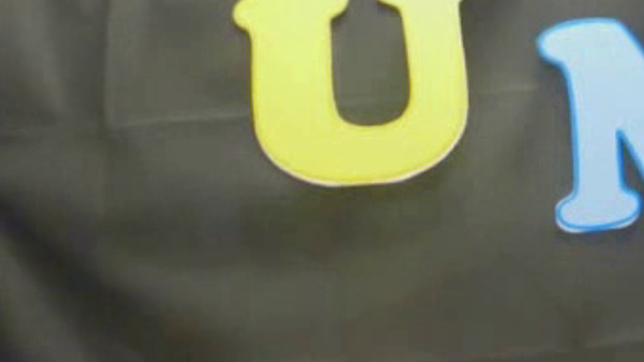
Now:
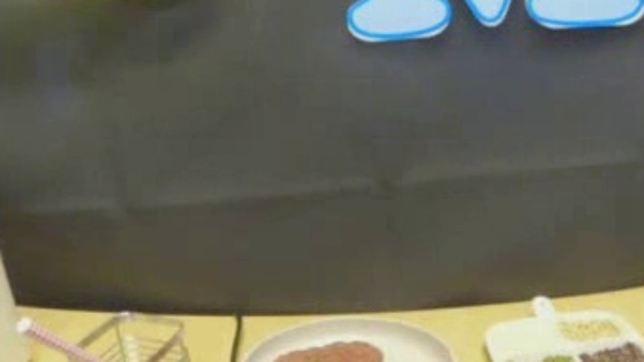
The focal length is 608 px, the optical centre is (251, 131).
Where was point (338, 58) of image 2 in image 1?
[545, 244]
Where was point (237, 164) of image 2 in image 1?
[459, 333]
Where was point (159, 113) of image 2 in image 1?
[393, 288]
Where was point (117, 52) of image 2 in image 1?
[359, 233]
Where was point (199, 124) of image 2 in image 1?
[429, 299]
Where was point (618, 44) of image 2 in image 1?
out of view
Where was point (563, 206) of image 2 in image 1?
out of view
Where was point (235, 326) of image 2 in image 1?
out of view
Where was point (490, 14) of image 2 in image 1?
out of view
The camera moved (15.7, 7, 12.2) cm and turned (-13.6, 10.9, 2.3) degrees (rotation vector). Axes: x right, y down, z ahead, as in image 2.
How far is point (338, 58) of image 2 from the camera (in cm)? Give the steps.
In image 1: (545, 244)
Lens distortion: too large to triangulate
Depth ≈ 70.2 cm
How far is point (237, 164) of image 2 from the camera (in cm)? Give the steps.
In image 1: (459, 333)
Lens distortion: too large to triangulate
Depth ≈ 73.8 cm
